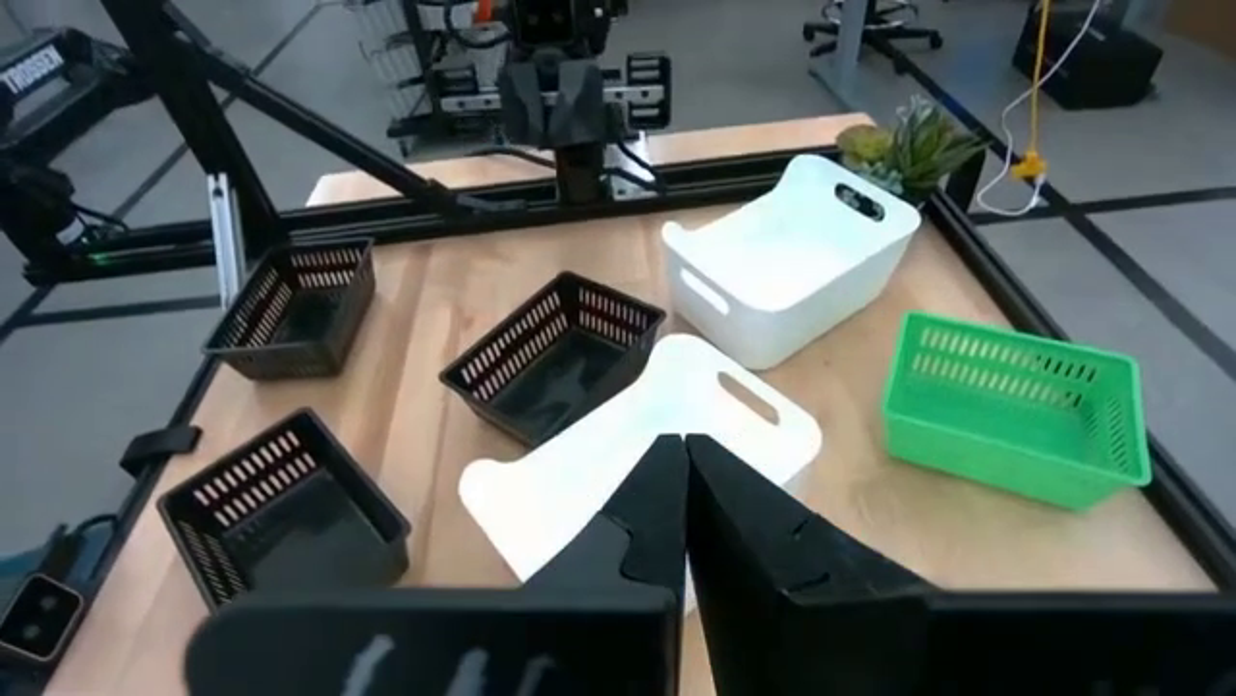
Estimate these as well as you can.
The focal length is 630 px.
<question>Stitching this image onto the left end of a panorama, would the green basket at 1011,405 sit nearer the stitch line than the far edge?</question>
<answer>yes</answer>
<question>Which half of a non-mirrored copy of this photo contains the green basket at 1011,405, right or left?</question>
<answer>right</answer>
